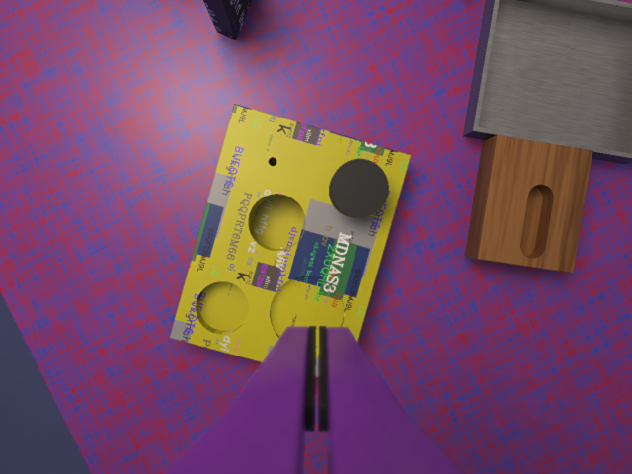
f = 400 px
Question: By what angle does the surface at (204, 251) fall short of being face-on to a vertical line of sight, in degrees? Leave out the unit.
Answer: 0

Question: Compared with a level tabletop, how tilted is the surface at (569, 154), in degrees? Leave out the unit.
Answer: 0

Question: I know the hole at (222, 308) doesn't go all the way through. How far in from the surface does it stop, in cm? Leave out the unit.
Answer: 0.9

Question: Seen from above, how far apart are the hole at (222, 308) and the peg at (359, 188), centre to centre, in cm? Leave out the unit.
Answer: 10.8

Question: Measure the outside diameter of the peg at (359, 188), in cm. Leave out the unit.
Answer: 3.3

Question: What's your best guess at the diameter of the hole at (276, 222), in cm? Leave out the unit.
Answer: 3.5

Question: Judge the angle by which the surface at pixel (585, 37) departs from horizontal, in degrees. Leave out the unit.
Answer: 0

